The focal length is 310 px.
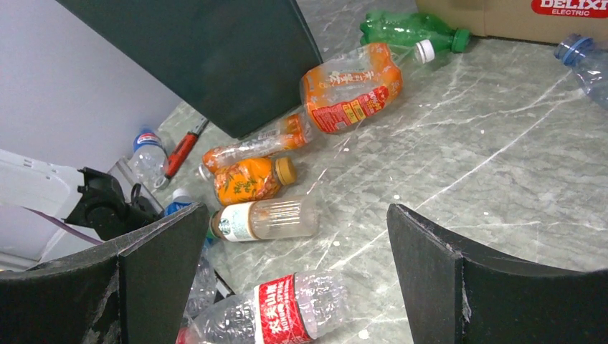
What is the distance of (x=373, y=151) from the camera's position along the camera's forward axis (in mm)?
436

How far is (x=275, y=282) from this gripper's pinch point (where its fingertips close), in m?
0.23

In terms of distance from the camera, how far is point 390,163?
41.4cm

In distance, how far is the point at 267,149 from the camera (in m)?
0.46

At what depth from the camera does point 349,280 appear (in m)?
0.36

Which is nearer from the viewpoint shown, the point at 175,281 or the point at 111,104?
the point at 175,281

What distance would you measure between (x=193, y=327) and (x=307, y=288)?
0.531 feet

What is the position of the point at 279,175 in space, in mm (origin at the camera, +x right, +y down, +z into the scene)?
(-43, 8, 445)

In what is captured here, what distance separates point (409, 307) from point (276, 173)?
1.136 feet

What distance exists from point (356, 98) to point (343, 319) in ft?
0.91

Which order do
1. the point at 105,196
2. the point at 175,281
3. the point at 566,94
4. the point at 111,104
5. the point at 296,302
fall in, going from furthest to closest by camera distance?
the point at 111,104 > the point at 105,196 > the point at 566,94 > the point at 296,302 > the point at 175,281

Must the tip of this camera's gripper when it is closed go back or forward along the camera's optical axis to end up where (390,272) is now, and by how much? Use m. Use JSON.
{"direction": "forward", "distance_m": 0.194}

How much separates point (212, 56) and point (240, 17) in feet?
0.23

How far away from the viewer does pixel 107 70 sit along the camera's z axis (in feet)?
2.18

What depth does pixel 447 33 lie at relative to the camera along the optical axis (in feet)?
1.46

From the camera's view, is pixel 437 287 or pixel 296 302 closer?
pixel 437 287

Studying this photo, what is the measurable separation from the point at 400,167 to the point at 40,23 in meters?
0.69

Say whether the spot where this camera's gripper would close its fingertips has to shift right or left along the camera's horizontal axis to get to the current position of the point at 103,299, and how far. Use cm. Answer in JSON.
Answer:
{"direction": "left", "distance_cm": 4.5}

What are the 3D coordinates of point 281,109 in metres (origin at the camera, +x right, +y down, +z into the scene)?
(-0.050, -0.109, 0.551)

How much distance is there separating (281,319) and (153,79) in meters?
0.65

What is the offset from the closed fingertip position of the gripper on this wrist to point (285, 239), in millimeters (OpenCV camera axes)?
(-28, 75, 279)

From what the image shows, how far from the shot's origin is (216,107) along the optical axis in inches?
19.94

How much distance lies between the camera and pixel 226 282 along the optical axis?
43.7 cm

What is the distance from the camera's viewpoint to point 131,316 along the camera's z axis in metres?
0.09

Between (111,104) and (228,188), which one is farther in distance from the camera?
(111,104)

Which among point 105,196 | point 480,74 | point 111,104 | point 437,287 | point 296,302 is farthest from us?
point 111,104

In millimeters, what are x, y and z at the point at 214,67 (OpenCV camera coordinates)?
(-138, -150, 452)
